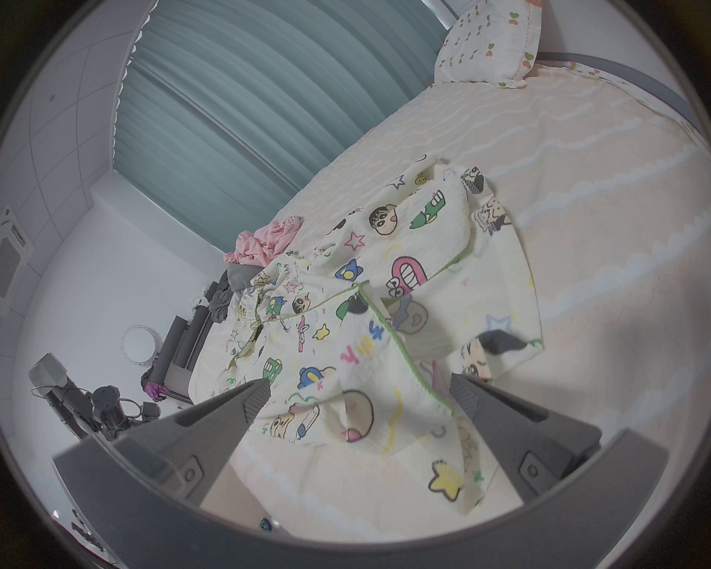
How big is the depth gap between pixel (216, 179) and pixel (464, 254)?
54.0 inches
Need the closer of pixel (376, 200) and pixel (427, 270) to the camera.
Pixel (427, 270)
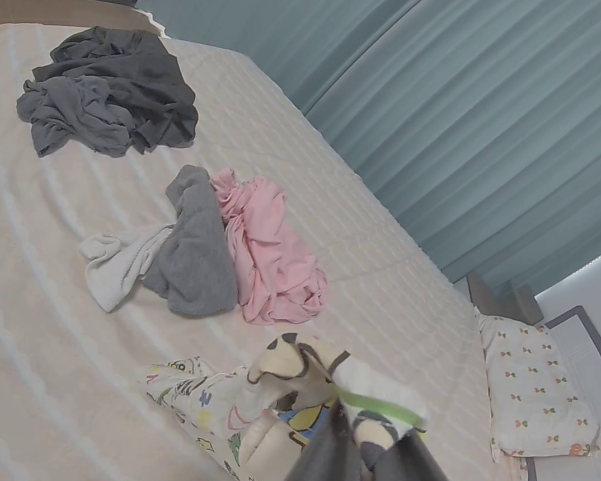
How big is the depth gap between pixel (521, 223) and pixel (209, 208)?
33.8 inches
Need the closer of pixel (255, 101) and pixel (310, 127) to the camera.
Pixel (255, 101)
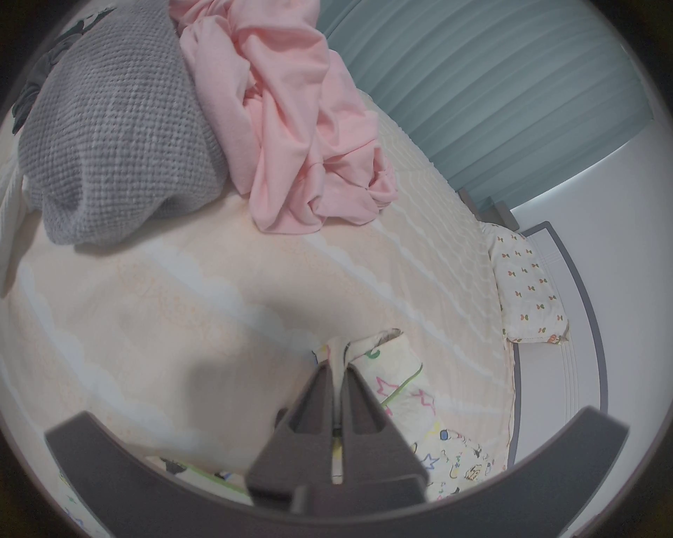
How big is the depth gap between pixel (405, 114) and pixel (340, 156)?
27.7 inches
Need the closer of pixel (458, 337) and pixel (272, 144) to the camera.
Pixel (272, 144)
